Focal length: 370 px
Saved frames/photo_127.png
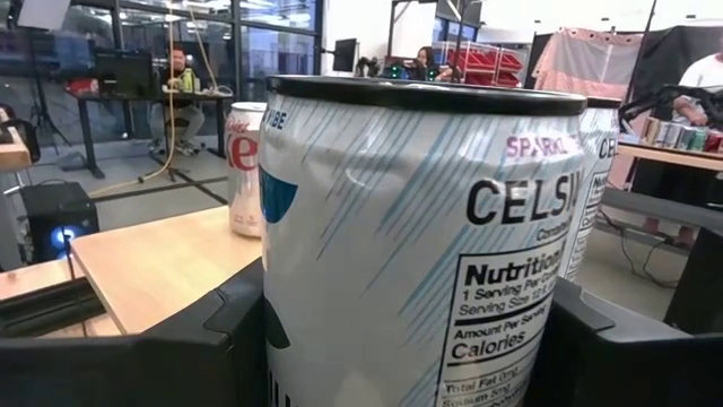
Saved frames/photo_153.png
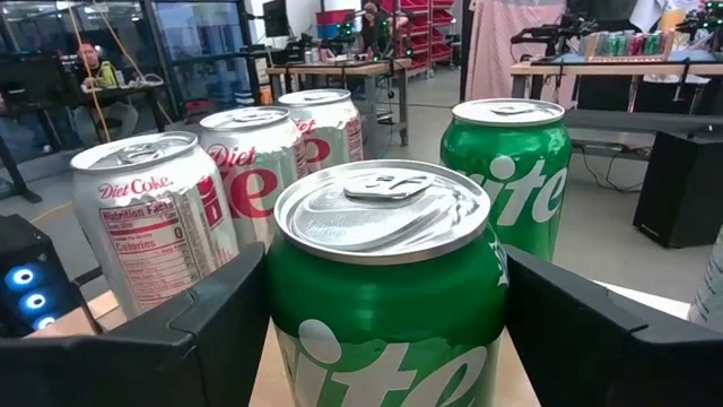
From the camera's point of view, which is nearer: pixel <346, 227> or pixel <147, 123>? pixel <346, 227>
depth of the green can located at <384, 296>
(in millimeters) roughly 73mm
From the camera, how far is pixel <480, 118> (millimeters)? roughly 178mm
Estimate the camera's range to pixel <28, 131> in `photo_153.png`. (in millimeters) roughly 3366mm
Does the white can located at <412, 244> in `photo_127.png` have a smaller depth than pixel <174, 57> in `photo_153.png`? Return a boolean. true
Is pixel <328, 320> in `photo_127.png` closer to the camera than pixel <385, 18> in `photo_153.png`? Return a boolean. true
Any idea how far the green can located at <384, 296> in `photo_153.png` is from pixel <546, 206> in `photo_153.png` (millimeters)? roughly 137mm
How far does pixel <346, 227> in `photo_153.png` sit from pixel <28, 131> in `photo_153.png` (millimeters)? roughly 4536mm
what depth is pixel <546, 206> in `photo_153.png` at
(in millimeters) roughly 178mm
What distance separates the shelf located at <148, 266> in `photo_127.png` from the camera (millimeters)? roughly 294mm
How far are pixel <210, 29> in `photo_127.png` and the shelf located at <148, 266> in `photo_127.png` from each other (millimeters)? roughly 4463mm
